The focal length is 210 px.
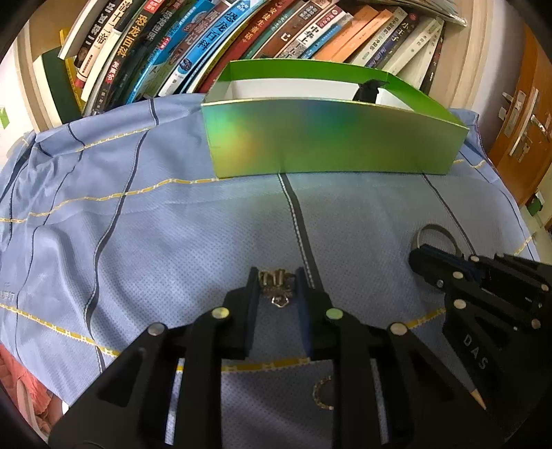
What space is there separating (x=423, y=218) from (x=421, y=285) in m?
0.070

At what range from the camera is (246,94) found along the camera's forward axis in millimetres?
296

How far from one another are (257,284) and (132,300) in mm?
91

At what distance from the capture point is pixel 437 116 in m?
0.194

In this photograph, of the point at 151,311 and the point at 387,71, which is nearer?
the point at 151,311

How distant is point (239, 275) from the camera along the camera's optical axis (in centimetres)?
13.2

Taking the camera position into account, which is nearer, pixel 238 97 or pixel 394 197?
pixel 394 197

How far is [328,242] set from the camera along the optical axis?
0.487 ft

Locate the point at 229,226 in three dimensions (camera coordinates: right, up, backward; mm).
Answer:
(-34, -5, -155)

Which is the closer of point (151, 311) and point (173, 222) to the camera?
point (151, 311)

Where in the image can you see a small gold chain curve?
(322, 394)

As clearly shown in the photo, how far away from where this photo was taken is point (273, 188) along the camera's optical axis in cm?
17.9

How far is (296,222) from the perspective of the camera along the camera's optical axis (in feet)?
0.517

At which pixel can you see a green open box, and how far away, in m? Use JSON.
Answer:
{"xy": [331, 137], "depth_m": 0.161}

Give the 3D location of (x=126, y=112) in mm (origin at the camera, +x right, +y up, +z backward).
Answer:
(-238, 170, -242)

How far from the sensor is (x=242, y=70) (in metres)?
0.265

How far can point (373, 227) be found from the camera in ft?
0.512

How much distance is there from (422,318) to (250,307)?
0.119 m

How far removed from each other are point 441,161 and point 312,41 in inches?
9.85
